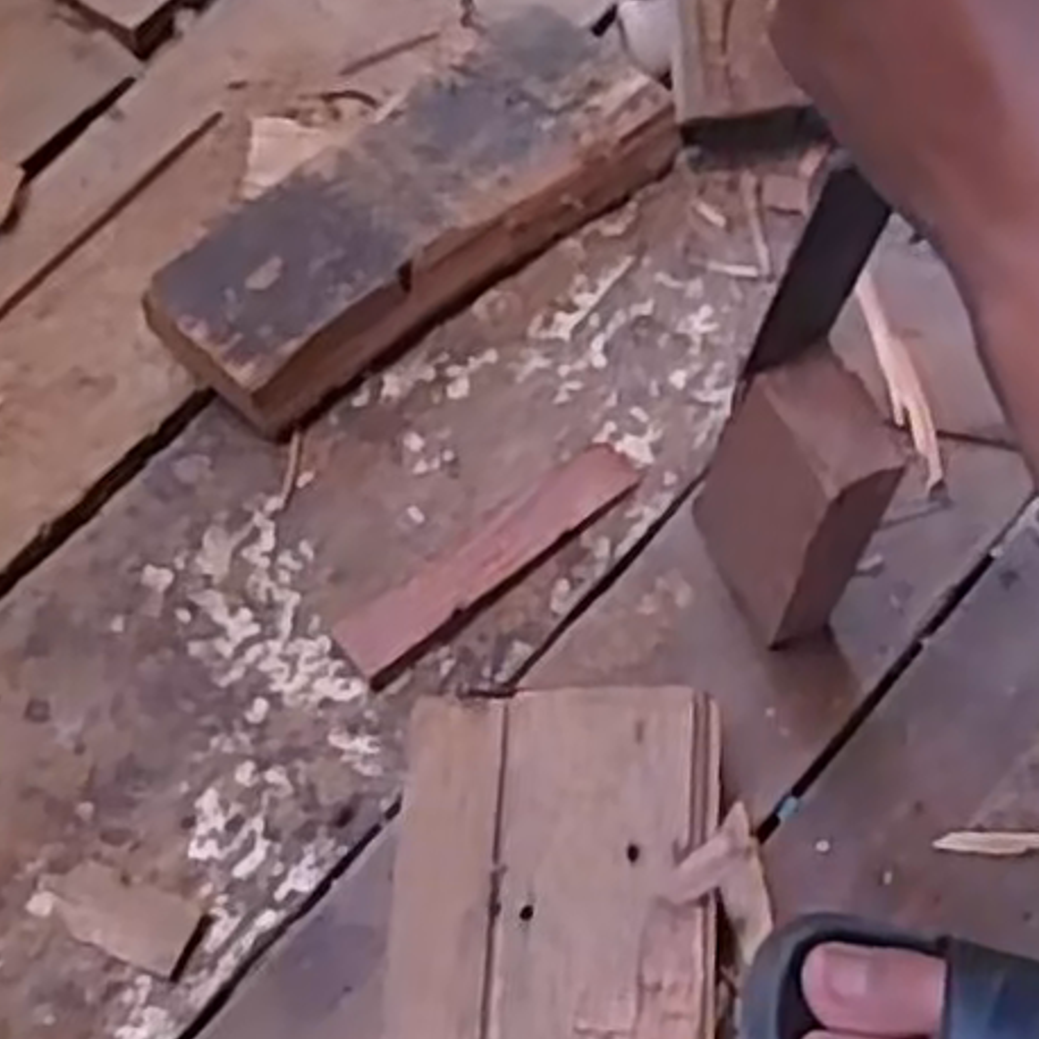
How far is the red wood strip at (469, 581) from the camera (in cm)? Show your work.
Edges: (348, 664), (634, 460)
Actual size ≈ 13.7 cm
Size in pixels = sqrt((634 - 348)^2 + (664 - 460)^2) = 351 px
Focal length ≈ 1530 px
Distance from the camera = focal length * actual size / size in pixels = 1530 * 13.7 / 351 = 59.7 cm
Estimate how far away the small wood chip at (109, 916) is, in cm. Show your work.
Edges: (40, 882), (194, 949)
Actual size ≈ 6.0 cm
Size in pixels = sqrt((194 - 40)^2 + (949 - 882)^2) = 168 px
Distance from the camera = focal length * actual size / size in pixels = 1530 * 6.0 / 168 = 54.6 cm
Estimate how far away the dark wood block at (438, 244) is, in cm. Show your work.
Edges: (188, 373), (631, 62)
Actual size ≈ 22.7 cm
Size in pixels = sqrt((631 - 188)^2 + (373 - 62)^2) = 541 px
Distance from the camera = focal length * actual size / size in pixels = 1530 * 22.7 / 541 = 64.2 cm
